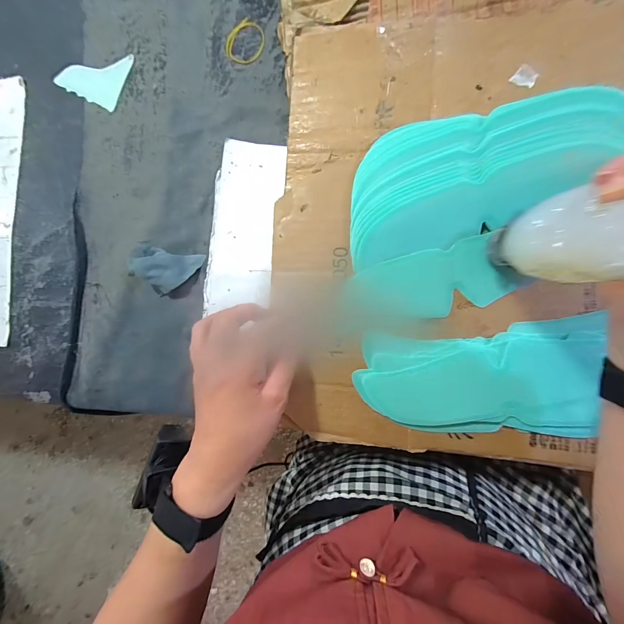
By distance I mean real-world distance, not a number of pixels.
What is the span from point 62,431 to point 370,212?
1419 mm

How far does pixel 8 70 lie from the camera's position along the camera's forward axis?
37.9 cm

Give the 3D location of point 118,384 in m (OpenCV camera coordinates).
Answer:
(-0.218, 0.081, 0.340)

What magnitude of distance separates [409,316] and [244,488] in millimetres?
1012

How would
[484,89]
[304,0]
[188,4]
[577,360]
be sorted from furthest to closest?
[188,4] > [304,0] > [484,89] > [577,360]

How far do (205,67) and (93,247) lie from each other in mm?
242

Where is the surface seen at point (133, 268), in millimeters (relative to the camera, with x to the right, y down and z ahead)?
(-183, -45, 312)

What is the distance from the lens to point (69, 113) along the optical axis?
1.187 feet

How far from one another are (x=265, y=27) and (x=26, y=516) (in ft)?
5.551

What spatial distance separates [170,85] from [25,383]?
1.270 feet

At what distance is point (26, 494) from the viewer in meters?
1.138

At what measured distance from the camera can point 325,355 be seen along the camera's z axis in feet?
0.987

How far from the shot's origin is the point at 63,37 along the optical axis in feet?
1.203

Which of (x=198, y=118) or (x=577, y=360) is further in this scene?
(x=198, y=118)

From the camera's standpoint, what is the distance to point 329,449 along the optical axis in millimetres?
430

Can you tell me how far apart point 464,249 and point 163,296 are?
316mm

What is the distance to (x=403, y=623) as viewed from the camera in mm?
179

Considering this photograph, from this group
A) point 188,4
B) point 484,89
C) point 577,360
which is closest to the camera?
point 577,360

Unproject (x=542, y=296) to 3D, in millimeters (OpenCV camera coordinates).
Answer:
(206, -14, 271)

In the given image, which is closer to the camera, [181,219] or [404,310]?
[404,310]

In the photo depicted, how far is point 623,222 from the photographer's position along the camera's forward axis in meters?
0.142

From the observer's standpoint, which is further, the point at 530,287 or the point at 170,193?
the point at 170,193

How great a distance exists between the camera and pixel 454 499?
1.014ft
